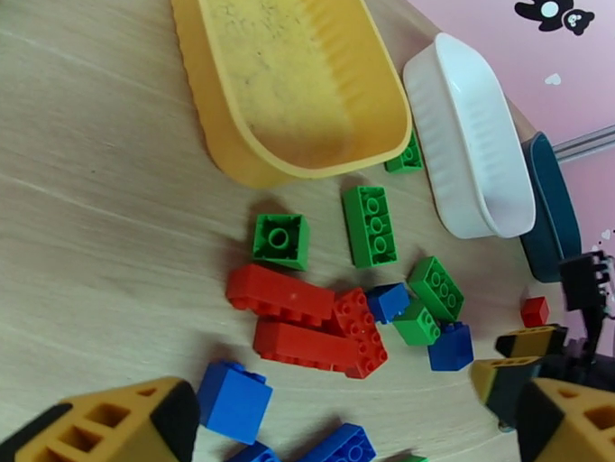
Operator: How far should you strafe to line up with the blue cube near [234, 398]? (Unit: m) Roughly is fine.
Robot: Roughly 0.07 meters left.
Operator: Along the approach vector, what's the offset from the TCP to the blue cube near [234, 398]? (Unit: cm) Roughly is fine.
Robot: The blue cube near [234, 398] is 6 centimeters ahead.
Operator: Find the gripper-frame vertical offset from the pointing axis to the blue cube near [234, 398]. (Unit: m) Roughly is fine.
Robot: Go 0.09 meters down.
